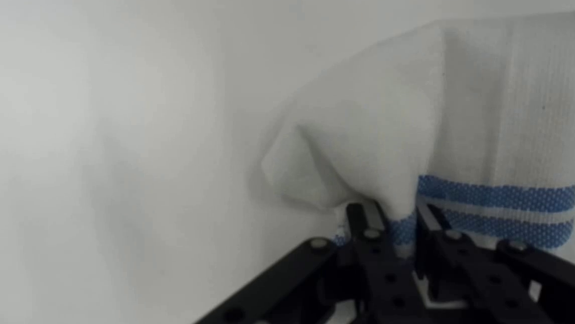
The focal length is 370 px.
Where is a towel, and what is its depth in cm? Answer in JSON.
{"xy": [435, 118], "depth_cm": 15.1}
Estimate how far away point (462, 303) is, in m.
0.11
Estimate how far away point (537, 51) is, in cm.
13.5
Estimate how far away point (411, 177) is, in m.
0.15
